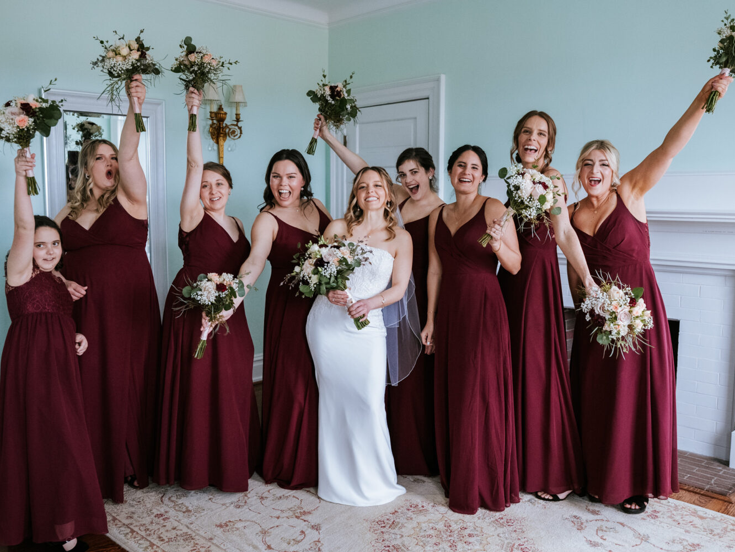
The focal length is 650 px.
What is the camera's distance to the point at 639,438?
3448mm

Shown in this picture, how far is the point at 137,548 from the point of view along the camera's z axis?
10.1 feet

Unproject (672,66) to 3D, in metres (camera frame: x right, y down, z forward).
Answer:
(2.05, -1.40, 4.37)

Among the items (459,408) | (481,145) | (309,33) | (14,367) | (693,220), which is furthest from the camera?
(309,33)

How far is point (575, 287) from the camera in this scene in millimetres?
3598

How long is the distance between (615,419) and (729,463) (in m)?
1.45

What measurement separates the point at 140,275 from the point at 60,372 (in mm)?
884

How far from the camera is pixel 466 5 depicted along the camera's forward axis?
548cm

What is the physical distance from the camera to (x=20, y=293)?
2.92 m

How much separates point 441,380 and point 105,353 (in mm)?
1882

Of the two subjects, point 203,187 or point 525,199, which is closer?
point 525,199

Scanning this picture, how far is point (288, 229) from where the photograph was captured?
374 cm

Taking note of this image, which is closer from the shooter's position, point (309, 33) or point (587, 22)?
point (587, 22)

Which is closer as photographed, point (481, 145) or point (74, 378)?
point (74, 378)

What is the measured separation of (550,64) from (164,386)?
3.65m

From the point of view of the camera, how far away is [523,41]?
16.9 feet

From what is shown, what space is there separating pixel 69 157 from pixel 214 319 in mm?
2341

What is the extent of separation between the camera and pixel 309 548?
3078 mm

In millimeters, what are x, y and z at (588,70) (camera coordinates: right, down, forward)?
(1617, -1502, 4778)

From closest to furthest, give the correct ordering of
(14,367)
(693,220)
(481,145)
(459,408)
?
(14,367)
(459,408)
(693,220)
(481,145)

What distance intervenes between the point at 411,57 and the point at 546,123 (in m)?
2.68

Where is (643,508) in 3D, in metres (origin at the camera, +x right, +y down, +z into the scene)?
(1.48, 1.24, 3.49)

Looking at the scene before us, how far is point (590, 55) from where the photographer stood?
15.6 feet
